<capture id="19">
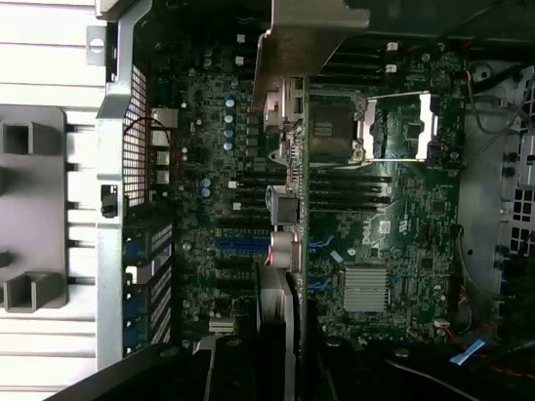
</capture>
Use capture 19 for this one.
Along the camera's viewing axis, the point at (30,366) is 40 cm out.
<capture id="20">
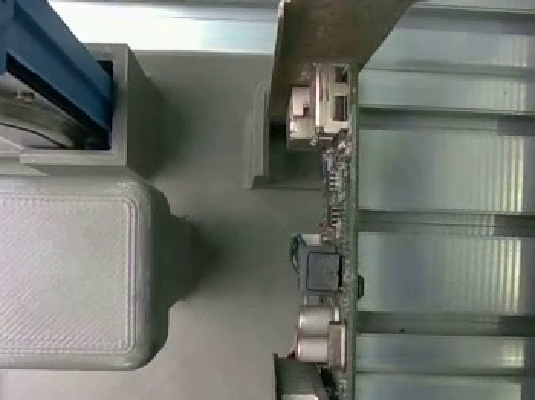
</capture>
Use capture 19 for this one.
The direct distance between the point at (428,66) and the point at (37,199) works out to 42 cm.
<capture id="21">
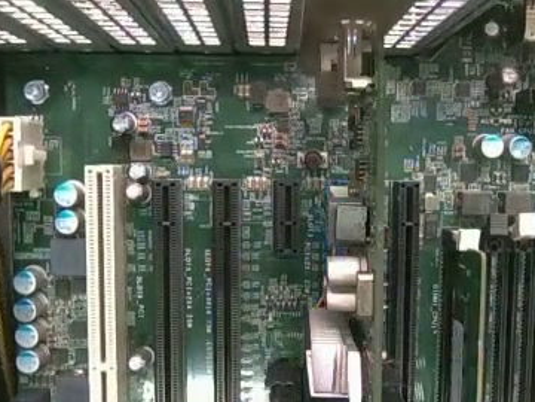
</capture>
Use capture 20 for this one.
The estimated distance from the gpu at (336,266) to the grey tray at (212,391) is 11 cm.
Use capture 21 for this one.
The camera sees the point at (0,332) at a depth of 20 cm.
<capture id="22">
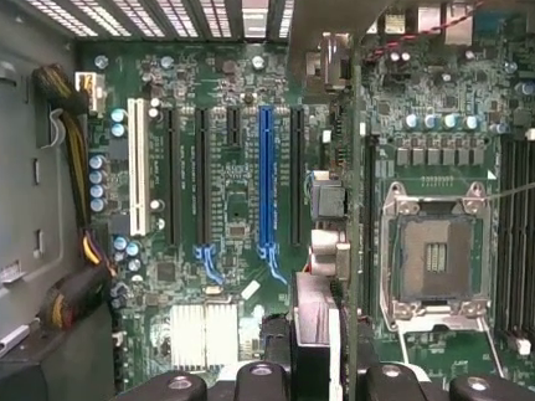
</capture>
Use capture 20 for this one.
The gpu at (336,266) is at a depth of 13 cm.
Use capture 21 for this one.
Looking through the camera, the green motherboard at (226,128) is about 20 cm away.
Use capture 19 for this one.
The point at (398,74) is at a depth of 38 cm.
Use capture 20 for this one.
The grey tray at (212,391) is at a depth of 22 cm.
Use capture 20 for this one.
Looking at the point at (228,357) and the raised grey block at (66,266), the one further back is the point at (228,357).
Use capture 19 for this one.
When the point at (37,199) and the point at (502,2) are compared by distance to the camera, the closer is the point at (502,2).
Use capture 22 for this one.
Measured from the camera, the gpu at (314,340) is 12 cm away.
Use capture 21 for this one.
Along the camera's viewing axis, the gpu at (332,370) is 12 cm out.
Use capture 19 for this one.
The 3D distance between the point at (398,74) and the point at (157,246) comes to 28 cm.
